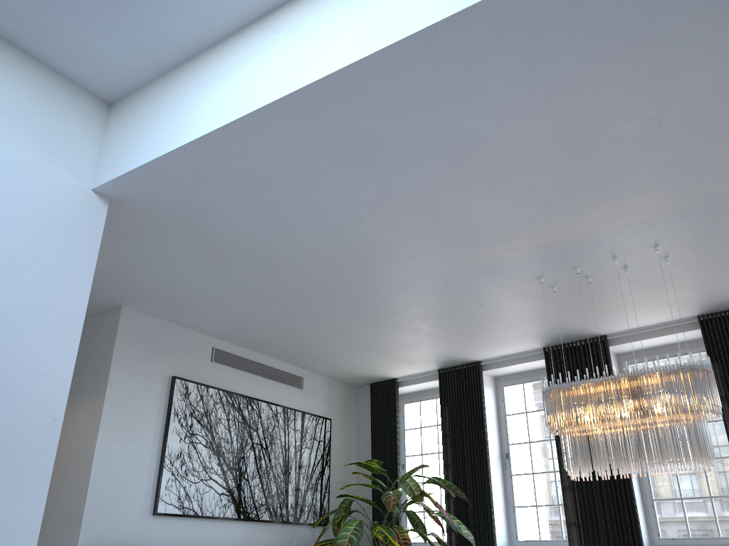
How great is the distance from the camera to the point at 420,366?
25.9ft

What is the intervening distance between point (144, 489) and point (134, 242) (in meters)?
2.43

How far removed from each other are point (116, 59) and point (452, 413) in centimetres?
553

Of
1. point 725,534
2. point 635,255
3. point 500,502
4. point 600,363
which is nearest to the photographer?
point 635,255

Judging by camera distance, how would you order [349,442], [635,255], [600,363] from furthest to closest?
[349,442] → [600,363] → [635,255]

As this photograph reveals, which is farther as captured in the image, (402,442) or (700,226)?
(402,442)

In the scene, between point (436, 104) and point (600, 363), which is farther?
point (600, 363)

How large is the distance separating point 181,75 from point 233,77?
0.56 m

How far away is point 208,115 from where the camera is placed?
3.64m

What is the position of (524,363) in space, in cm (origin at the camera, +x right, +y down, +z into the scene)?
(187, 136, 738)

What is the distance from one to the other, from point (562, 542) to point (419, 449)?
85.1 inches

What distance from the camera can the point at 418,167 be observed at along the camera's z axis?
153 inches

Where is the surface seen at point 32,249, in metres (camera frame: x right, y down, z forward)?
(-1.94, 0.01, 3.69)

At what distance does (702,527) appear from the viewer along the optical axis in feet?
19.6

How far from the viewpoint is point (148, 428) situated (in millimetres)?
5910

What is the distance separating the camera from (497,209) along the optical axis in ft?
14.2

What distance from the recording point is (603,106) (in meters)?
3.36

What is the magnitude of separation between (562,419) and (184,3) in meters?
3.98

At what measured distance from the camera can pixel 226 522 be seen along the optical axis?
6398mm

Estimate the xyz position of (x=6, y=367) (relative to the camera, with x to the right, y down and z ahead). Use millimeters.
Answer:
(-1931, 648, 3397)

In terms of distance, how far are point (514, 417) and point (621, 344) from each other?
1.64 meters

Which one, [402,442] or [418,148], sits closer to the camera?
[418,148]

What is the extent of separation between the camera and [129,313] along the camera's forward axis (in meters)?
6.06
